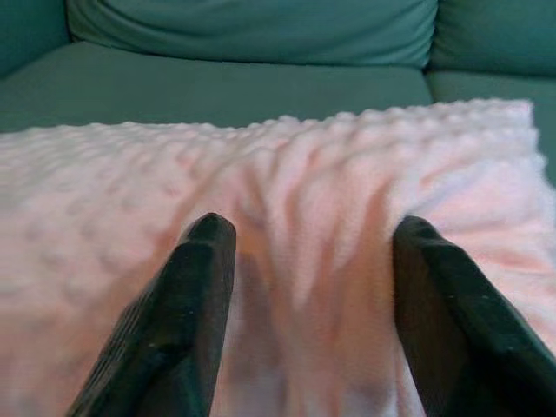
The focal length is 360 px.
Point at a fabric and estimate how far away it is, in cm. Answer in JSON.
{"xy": [323, 32], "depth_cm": 45.8}
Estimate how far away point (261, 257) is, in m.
0.106
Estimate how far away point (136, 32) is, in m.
0.477
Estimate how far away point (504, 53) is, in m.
0.468
